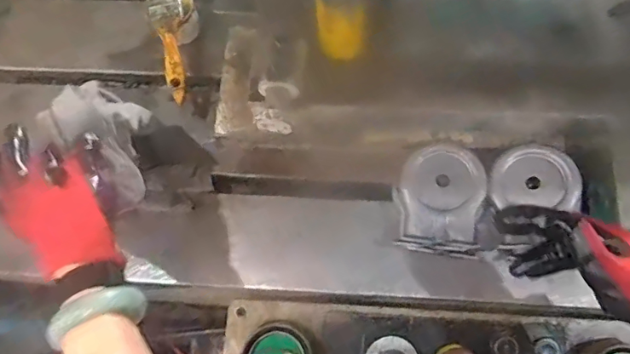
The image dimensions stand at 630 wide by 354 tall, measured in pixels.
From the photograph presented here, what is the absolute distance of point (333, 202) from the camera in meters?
0.617

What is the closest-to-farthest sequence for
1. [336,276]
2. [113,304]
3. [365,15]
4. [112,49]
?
[113,304]
[365,15]
[336,276]
[112,49]

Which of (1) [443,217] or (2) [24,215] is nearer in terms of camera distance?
(2) [24,215]

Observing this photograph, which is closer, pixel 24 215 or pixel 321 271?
pixel 24 215

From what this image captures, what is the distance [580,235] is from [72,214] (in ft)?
1.359

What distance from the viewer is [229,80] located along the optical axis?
0.646m

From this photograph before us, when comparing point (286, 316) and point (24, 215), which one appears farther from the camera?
point (286, 316)

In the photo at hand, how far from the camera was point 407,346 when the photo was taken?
0.612 meters

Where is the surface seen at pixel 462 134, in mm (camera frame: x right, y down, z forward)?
(180, -51, 592)

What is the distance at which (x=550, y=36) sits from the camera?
432 mm

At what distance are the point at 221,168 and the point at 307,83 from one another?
159 millimetres

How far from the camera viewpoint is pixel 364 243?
1.984 ft

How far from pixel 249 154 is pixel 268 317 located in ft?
0.696

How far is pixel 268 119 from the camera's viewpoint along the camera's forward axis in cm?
47.9

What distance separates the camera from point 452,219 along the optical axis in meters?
0.541

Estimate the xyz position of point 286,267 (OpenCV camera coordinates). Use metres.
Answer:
(-0.035, 0.112, 0.609)

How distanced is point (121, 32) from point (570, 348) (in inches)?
28.75

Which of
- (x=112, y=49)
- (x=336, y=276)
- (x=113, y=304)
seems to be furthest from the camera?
(x=112, y=49)

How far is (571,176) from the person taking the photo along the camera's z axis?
543 mm

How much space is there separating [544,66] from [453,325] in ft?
1.079

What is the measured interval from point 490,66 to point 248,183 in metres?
0.329

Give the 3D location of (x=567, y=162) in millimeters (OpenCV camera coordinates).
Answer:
(286, -17, 546)

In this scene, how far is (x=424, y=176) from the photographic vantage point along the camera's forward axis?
56.0 cm
